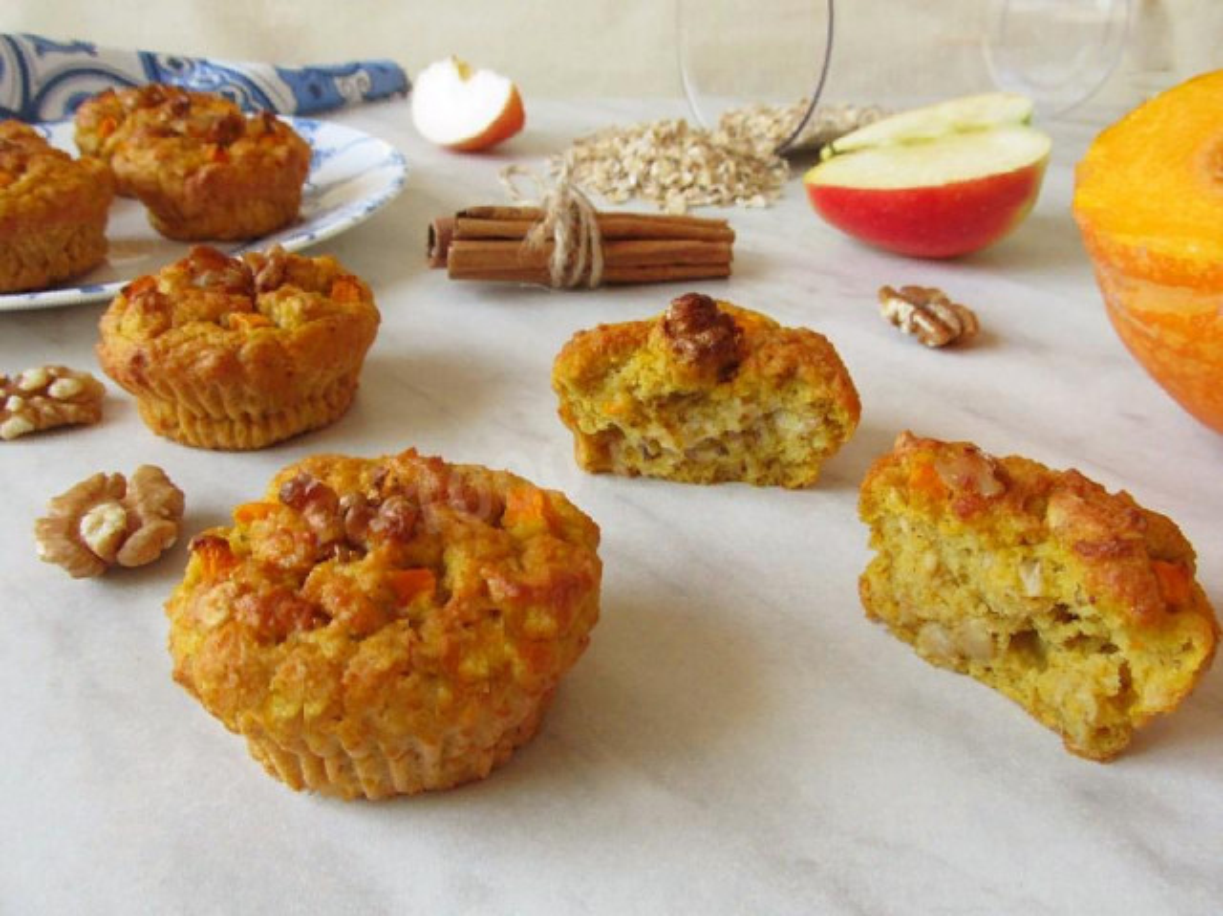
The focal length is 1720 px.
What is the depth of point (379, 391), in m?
0.415
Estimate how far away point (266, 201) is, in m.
0.469
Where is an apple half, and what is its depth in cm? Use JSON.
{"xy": [935, 176], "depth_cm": 45.7}
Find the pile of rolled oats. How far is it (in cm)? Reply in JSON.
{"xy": [704, 155], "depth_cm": 53.5}
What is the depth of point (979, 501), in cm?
32.2
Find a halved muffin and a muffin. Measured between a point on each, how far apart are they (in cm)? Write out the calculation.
Halved muffin: pixel (1036, 586), depth ≈ 31.6 cm
Muffin: pixel (385, 620), depth ≈ 30.3 cm
Gap in the image plane ≈ 11.8 cm
Depth gap = 31.6 − 30.3 = 1.3 cm
Straight-line distance = √(gap in the image plane² + depth gap²) = √(11.8² + 1.3²) = 11.9 cm
